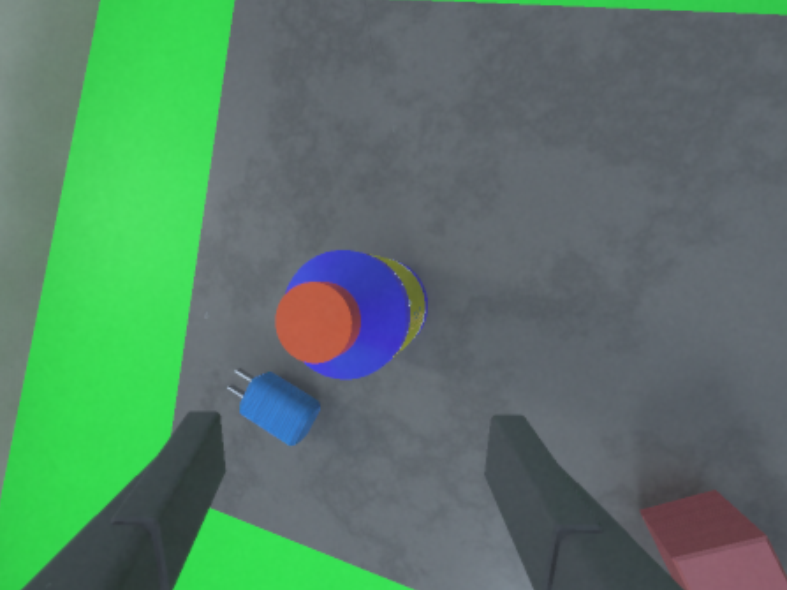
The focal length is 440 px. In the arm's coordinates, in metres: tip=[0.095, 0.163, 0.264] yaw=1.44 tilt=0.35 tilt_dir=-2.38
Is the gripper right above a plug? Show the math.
Plug: at (277, 405)
Where the gripper would land: (431, 344)
Offset right in the image ≈ -0.088 m
Offset up in the image ≈ -0.038 m
Image right, in the arm's axes = (cos(yaw), sin(yaw)) = (cos(1.44), sin(1.44)) = (0.130, 0.991)
Image up, in the arm's axes = (-sin(yaw), cos(yaw)) = (-0.991, 0.130)
Move = offset right * image right + offset up * image up = -0.088 * (0.130, 0.991) + (-0.038) * (-0.991, 0.130) = (0.026, -0.092) m
New position = tip + move = (0.095, 0.163) + (0.026, -0.092) = (0.121, 0.071) m
Distance to move = sqrt(0.026^2 + (-0.092)^2) = 0.096 m
Lined up (within 0.02 m)? 0.096 >= 0.02, so no
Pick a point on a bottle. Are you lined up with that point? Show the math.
Bottle: at (338, 317)
Where the gripper would land: (431, 344)
Offset right in the image ≈ -0.021 m
Offset up in the image ≈ 0.026 m
Image right, in the arm's axes = (cos(yaw), sin(yaw)) = (cos(1.44), sin(1.44)) = (0.130, 0.991)
Image up, in the arm's axes = (-sin(yaw), cos(yaw)) = (-0.991, 0.130)
Move = offset right * image right + offset up * image up = -0.021 * (0.130, 0.991) + 0.026 * (-0.991, 0.130) = (-0.028, -0.017) m
New position = tip + move = (0.095, 0.163) + (-0.028, -0.017) = (0.067, 0.146) m
Distance to move = sqrt((-0.028)^2 + (-0.017)^2) = 0.033 m
Lined up (within 0.02 m)? 0.033 >= 0.02, so no
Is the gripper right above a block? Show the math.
Block: at (740, 587)
Where the gripper would land: (431, 344)
Offset right in the image ≈ 0.139 m
Offset up in the image ≈ -0.092 m
Image right, in the arm's axes = (cos(yaw), sin(yaw)) = (cos(1.44), sin(1.44)) = (0.130, 0.991)
Image up, in the arm's axes = (-sin(yaw), cos(yaw)) = (-0.991, 0.130)
Move = offset right * image right + offset up * image up = 0.139 * (0.130, 0.991) + (-0.092) * (-0.991, 0.130) = (0.109, 0.126) m
New position = tip + move = (0.095, 0.163) + (0.109, 0.126) = (0.204, 0.289) m
Distance to move = sqrt(0.109^2 + 0.126^2) = 0.167 m
Lined up (within 0.02 m)? 0.167 >= 0.02, so no
